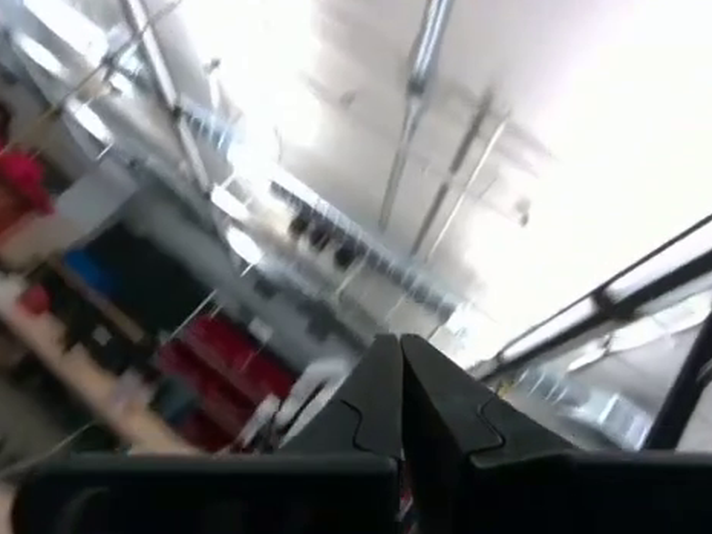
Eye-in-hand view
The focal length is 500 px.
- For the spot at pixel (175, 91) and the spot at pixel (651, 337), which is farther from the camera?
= spot at pixel (175, 91)
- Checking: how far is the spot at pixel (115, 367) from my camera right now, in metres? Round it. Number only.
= 2.9
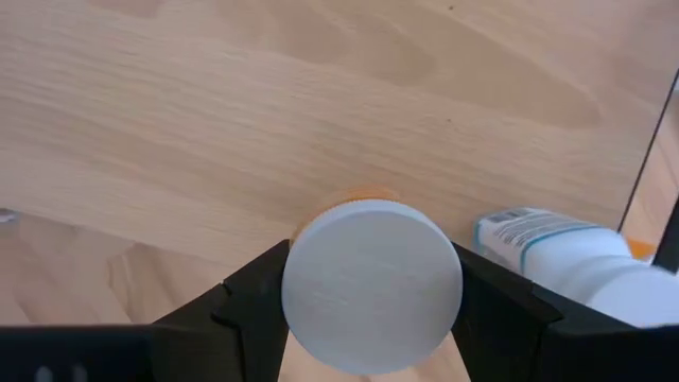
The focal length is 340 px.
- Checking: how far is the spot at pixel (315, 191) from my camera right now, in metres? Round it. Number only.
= 0.2
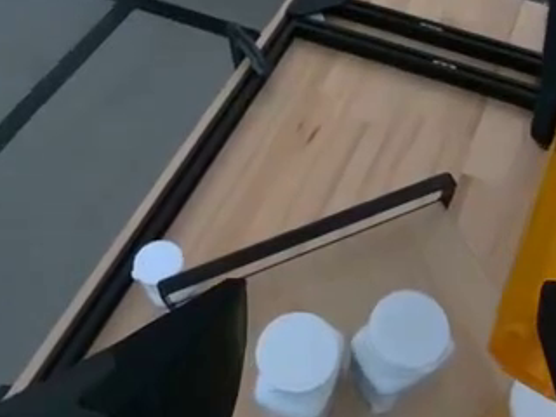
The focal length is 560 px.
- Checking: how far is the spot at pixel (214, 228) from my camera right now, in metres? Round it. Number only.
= 0.6
